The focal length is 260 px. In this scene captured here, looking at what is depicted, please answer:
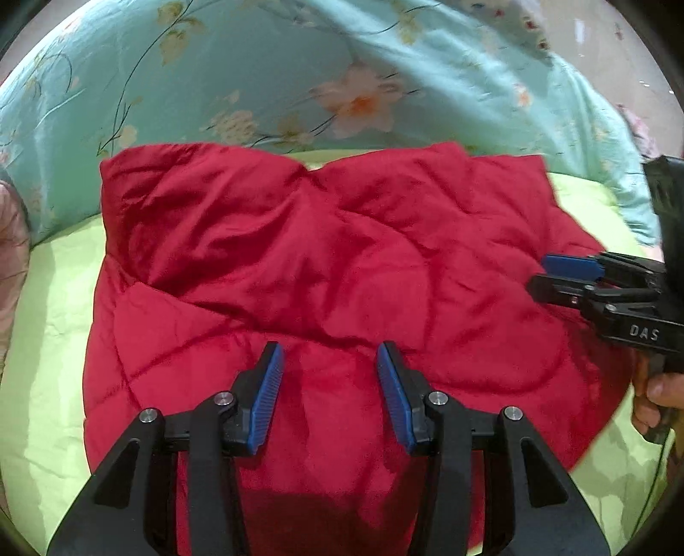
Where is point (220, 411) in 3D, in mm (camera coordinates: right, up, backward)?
(-32, -39, -67)

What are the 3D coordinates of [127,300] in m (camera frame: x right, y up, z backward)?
(-0.122, -0.012, -0.125)

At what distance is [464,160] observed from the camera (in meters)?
0.18

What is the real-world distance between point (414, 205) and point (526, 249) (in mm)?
97

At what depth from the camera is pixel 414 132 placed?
0.30m

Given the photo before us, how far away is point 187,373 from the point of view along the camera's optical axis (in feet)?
0.34

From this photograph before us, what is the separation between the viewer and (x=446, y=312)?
0.421 ft

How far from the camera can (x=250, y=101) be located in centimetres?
23.4

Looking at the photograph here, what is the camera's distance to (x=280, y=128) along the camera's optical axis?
270mm

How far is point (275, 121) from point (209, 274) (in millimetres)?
223

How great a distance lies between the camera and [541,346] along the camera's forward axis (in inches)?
4.58

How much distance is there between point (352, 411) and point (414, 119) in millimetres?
339

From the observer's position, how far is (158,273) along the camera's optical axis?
127 mm

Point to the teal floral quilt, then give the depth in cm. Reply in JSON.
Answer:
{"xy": [265, 73], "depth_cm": 21.2}

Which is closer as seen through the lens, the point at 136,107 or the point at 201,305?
the point at 201,305

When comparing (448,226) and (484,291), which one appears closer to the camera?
(484,291)

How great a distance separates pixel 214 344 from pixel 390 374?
8.2cm

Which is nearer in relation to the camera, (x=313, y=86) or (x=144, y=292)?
(x=144, y=292)

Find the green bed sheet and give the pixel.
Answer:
[47, 342]
